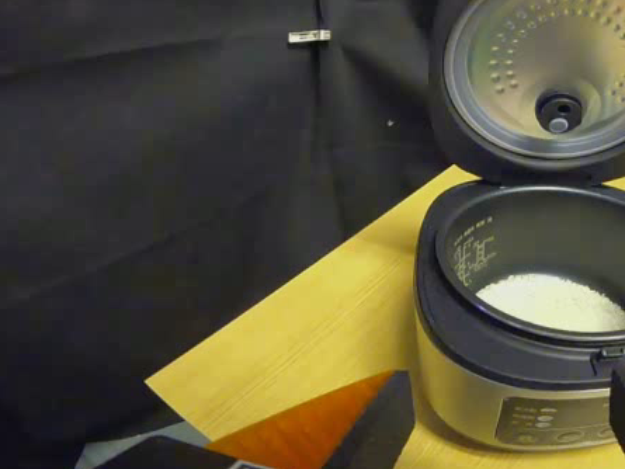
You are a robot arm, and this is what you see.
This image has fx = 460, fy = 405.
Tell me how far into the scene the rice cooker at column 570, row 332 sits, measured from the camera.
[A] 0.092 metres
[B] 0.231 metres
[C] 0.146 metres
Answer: B
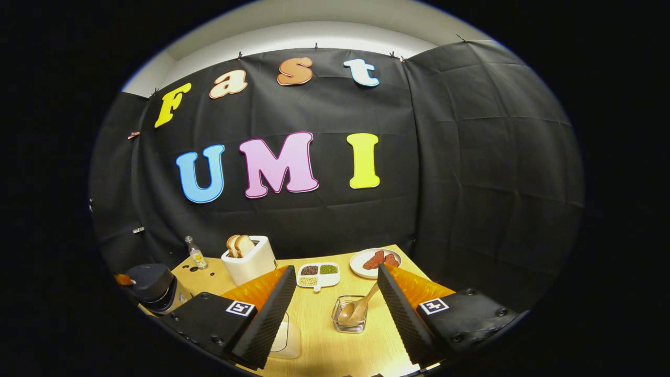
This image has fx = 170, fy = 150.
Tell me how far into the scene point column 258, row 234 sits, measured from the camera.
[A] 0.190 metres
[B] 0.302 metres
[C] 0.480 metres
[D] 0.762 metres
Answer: D
